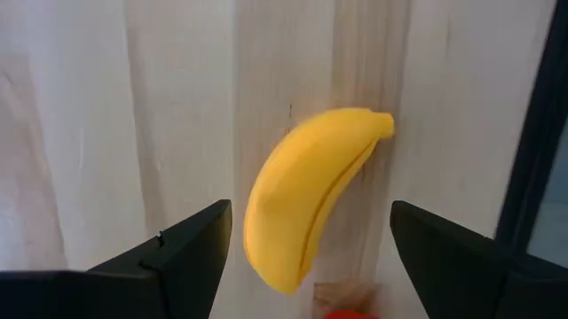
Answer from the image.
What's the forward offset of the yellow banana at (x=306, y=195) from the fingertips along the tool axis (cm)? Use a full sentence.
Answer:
Depth-wise, along the approach, the yellow banana at (x=306, y=195) lies in front of the fingers by 1.8 centimetres.
